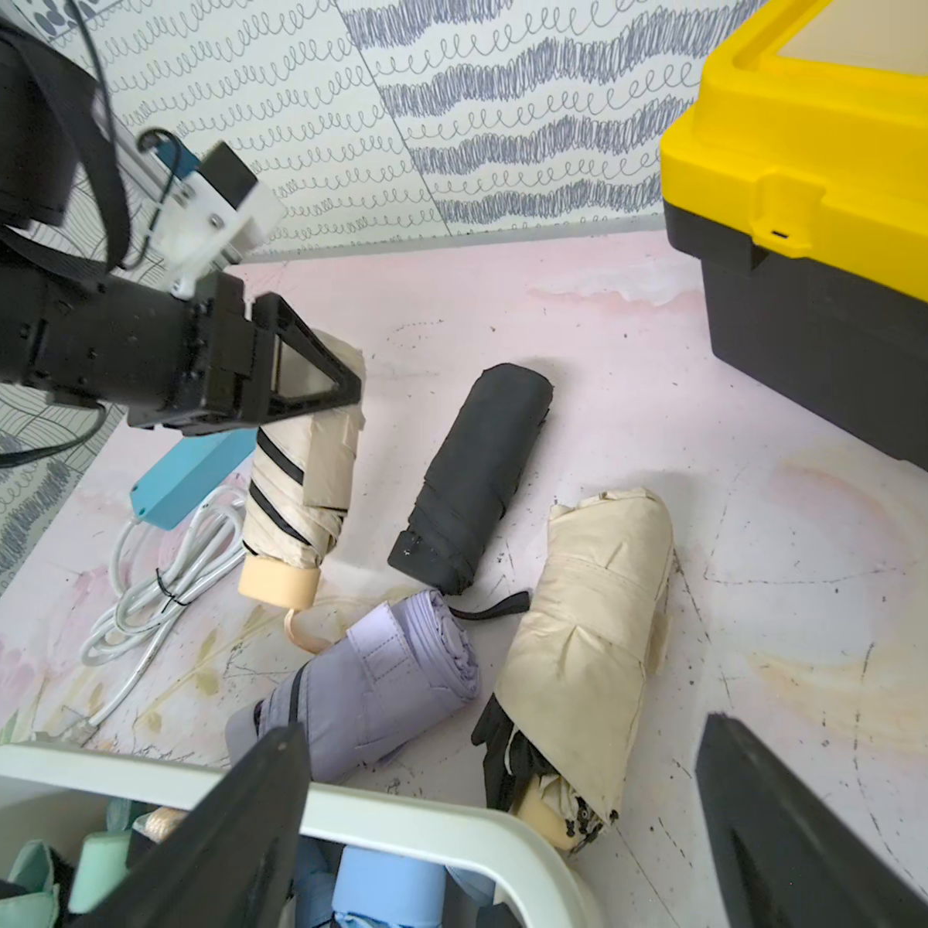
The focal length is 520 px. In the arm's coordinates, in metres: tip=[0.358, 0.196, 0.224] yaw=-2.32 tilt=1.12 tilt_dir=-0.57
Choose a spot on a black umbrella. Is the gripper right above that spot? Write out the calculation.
Black umbrella: pixel (476, 473)
Spot straight below the gripper: (648, 820)
Error right in the picture ≈ -0.076 m
Error up in the picture ≈ 0.175 m
Picture right, in the arm's axes = (cos(yaw), sin(yaw)) = (cos(-2.32), sin(-2.32)) = (-0.681, -0.732)
Picture up, in the arm's axes = (-sin(yaw), cos(yaw)) = (0.732, -0.681)
Move = error right * picture right + error up * picture up = -0.076 * (-0.681, -0.732) + 0.175 * (0.732, -0.681) = (0.180, -0.064) m
Target = tip + move = (0.358, 0.196) + (0.180, -0.064) = (0.538, 0.132) m
Length of the move = sqrt(0.180^2 + (-0.064)^2) = 0.191 m
Lined up (within 0.02 m)? 0.191 >= 0.02, so no
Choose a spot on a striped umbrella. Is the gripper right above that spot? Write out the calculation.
Striped umbrella: pixel (296, 489)
Spot straight below the gripper: (648, 820)
Error right in the picture ≈ -0.169 m
Error up in the picture ≈ 0.150 m
Picture right, in the arm's axes = (cos(yaw), sin(yaw)) = (cos(-2.32), sin(-2.32)) = (-0.681, -0.732)
Picture up, in the arm's axes = (-sin(yaw), cos(yaw)) = (0.732, -0.681)
Move = error right * picture right + error up * picture up = -0.169 * (-0.681, -0.732) + 0.150 * (0.732, -0.681) = (0.225, 0.022) m
Target = tip + move = (0.358, 0.196) + (0.225, 0.022) = (0.583, 0.218) m
Length of the move = sqrt(0.225^2 + 0.022^2) = 0.226 m
Lined up (within 0.02 m)? 0.226 >= 0.02, so no
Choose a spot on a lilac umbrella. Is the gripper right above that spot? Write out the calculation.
Lilac umbrella: pixel (380, 683)
Spot straight below the gripper: (648, 820)
Error right in the picture ≈ -0.134 m
Error up in the picture ≈ 0.059 m
Picture right, in the arm's axes = (cos(yaw), sin(yaw)) = (cos(-2.32), sin(-2.32)) = (-0.681, -0.732)
Picture up, in the arm's axes = (-sin(yaw), cos(yaw)) = (0.732, -0.681)
Move = error right * picture right + error up * picture up = -0.134 * (-0.681, -0.732) + 0.059 * (0.732, -0.681) = (0.134, 0.058) m
Target = tip + move = (0.358, 0.196) + (0.134, 0.058) = (0.492, 0.254) m
Length of the move = sqrt(0.134^2 + 0.058^2) = 0.146 m
Lined up (within 0.02 m)? 0.146 >= 0.02, so no
